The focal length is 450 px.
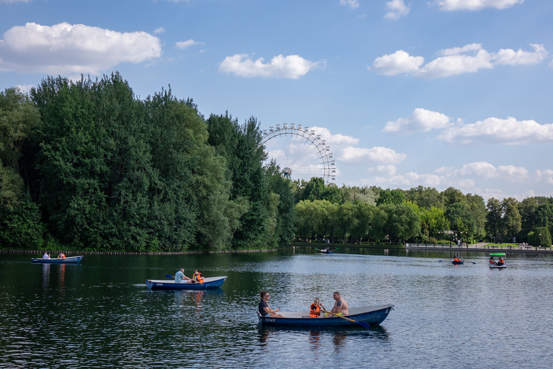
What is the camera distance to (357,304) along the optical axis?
27891 millimetres

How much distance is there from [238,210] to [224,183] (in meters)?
5.57

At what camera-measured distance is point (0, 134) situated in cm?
5584

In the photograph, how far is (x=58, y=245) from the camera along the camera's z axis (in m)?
58.4

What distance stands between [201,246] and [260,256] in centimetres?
971

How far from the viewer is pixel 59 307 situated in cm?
2370

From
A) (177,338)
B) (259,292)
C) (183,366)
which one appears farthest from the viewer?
(259,292)

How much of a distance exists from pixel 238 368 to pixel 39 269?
105ft

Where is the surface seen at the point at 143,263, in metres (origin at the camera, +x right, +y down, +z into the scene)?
(-14.92, 8.79, 49.81)

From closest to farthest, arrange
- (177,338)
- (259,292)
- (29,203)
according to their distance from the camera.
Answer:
(177,338)
(259,292)
(29,203)

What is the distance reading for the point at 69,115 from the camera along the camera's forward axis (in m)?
57.0

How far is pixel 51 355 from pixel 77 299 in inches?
445

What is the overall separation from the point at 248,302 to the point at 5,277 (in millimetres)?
19732

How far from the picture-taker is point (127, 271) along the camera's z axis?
41.0 metres

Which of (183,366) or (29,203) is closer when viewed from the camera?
(183,366)

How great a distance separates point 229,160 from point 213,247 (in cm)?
1615

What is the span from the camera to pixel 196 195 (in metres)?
68.9

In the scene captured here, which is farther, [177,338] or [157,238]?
[157,238]

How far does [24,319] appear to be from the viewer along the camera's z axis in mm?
20656

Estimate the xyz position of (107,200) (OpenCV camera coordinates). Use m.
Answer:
(-23.50, 2.26, 62.09)

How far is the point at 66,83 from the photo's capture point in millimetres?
65562

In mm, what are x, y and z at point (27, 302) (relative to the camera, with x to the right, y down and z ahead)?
(-13739, 6516, 24594)

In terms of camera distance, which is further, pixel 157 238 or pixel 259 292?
pixel 157 238
